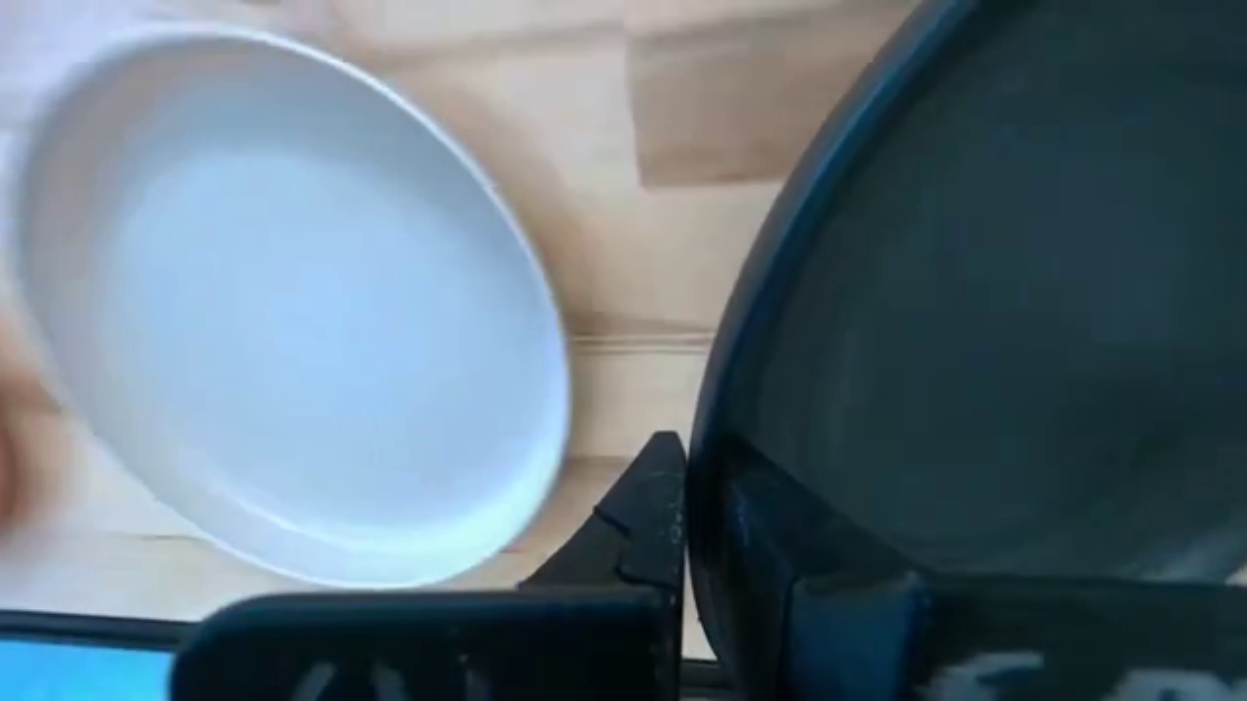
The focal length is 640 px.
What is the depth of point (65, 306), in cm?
21.8
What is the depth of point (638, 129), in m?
0.172
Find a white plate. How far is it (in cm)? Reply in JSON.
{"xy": [293, 314], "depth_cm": 21.3}
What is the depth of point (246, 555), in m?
0.241
